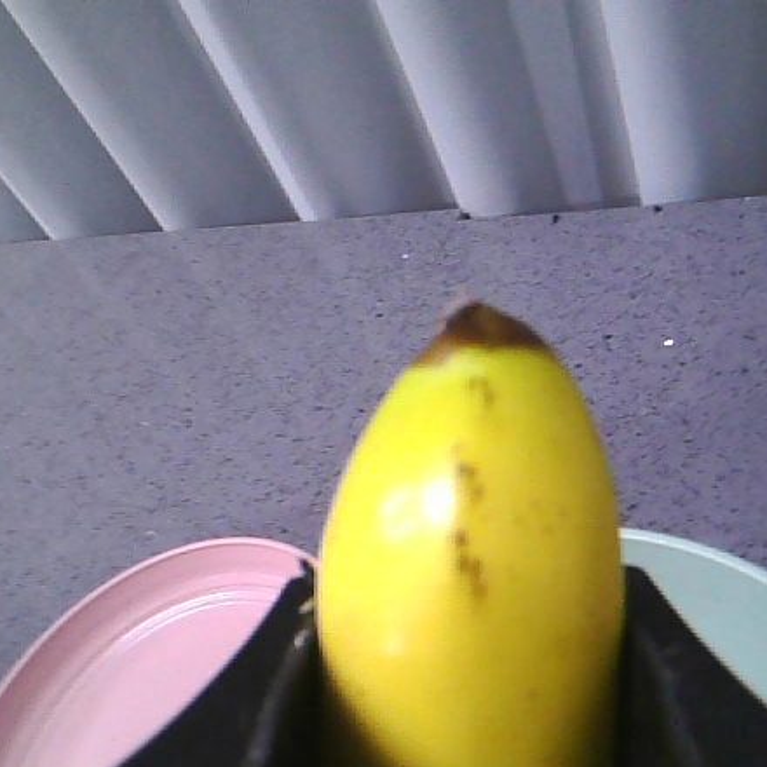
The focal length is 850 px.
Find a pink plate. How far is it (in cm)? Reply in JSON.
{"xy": [124, 661], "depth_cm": 41.7}
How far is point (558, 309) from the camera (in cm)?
49.4
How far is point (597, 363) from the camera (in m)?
0.45
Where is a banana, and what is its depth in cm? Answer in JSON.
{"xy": [469, 593], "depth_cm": 8.9}
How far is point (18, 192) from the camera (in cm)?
74.7
